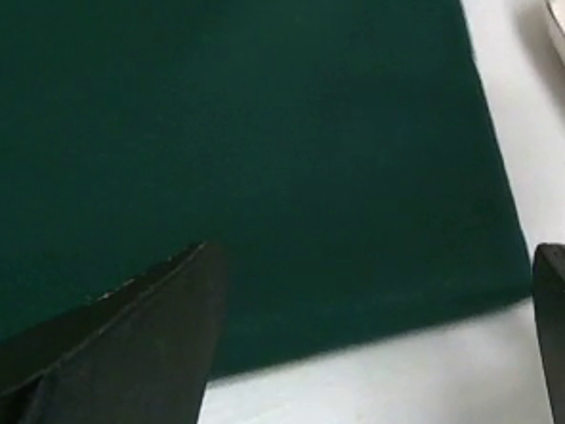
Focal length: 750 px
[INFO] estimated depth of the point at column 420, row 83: 17.2 in
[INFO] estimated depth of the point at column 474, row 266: 16.1 in
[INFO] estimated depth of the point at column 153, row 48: 14.0 in
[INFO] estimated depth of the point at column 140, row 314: 4.4 in
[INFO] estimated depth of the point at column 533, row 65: 20.2 in
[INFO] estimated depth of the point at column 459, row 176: 16.8 in
